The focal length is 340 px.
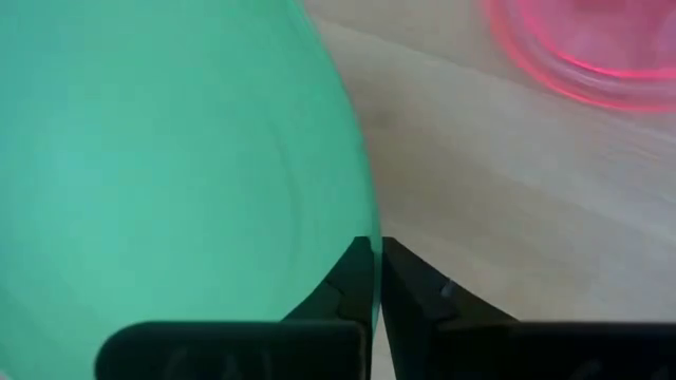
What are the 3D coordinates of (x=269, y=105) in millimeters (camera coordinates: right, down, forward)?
(-27, -33, 130)

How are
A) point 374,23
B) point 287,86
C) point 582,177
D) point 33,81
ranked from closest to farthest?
1. point 287,86
2. point 33,81
3. point 582,177
4. point 374,23

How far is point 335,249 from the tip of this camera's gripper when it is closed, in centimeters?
2.2

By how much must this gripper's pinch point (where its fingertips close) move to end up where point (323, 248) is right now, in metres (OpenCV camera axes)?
(-0.017, 0.003, 0.022)

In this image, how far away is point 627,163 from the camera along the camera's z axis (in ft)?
0.533

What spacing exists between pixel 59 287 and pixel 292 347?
0.190m

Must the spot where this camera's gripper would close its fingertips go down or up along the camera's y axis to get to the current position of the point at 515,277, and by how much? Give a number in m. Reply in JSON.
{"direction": "down", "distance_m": 0.028}

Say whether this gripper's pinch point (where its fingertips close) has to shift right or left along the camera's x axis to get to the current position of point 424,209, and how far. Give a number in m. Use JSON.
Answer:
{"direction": "right", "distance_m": 0.039}

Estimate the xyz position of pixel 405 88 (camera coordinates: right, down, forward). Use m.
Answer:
(0.038, -0.060, 0.196)

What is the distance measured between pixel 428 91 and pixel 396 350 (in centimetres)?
15.0

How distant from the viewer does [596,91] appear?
164 mm

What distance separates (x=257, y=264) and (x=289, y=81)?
0.076 metres

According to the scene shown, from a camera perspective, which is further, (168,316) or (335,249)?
(168,316)

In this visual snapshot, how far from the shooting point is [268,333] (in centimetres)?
3.4

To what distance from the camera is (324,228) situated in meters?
0.130

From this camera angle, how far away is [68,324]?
0.551 ft

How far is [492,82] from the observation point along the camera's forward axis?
0.179 metres

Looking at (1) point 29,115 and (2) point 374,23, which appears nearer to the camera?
(1) point 29,115

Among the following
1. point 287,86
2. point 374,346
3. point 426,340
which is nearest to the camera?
point 426,340

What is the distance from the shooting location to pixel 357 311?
0.060 meters

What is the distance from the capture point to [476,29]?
0.179m

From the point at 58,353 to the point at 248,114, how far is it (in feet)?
0.511

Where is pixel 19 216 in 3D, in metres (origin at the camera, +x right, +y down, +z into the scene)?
(-0.152, 0.012, 0.160)

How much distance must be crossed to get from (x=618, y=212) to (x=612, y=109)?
0.051 m

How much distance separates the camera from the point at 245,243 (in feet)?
0.477
